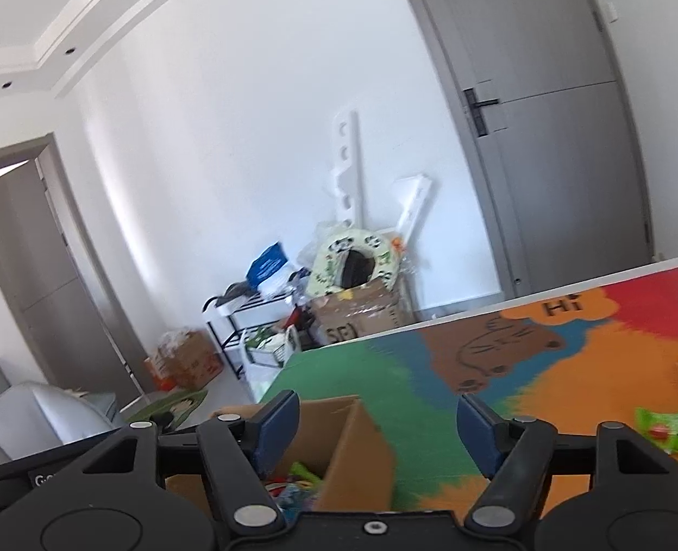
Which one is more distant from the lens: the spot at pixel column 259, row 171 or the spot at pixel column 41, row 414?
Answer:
the spot at pixel column 259, row 171
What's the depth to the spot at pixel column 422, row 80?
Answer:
1.688 metres
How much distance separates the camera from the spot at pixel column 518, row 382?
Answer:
0.385 metres
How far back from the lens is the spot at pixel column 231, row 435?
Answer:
0.084 metres
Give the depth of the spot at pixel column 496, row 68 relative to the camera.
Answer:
1.571 metres
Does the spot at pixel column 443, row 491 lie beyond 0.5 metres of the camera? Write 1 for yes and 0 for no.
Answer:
0
